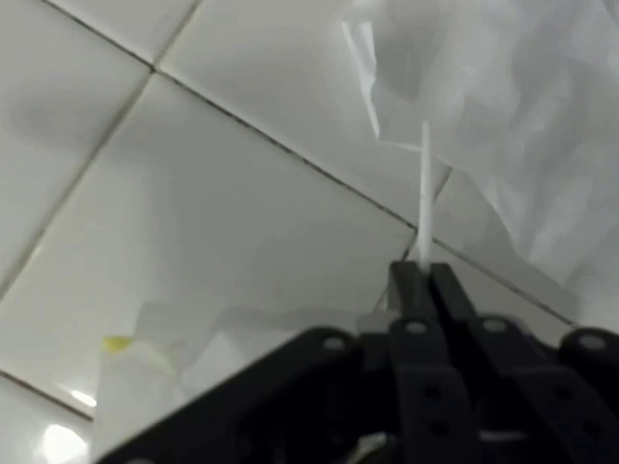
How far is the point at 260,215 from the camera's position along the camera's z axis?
8.13 inches

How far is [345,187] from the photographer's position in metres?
0.214

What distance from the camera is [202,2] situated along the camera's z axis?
21.2cm

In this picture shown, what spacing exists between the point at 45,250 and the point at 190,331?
53 mm

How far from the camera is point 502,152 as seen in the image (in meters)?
0.213

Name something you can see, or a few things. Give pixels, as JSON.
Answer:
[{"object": "knife", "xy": [425, 197]}]

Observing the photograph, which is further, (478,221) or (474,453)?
(478,221)

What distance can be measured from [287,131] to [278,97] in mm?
13

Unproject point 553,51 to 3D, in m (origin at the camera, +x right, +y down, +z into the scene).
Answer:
(0.094, -0.069, 0.226)

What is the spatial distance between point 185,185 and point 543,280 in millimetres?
139

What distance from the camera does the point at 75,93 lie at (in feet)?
0.652

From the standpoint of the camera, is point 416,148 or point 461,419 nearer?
point 461,419

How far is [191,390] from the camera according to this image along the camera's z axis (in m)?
0.194

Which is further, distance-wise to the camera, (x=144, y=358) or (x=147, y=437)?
(x=144, y=358)

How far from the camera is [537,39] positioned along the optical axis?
223mm

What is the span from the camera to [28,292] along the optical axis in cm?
18.8

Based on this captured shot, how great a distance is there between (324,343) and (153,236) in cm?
9.9

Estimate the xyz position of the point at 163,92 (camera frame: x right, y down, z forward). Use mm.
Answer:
(-50, -48, 205)
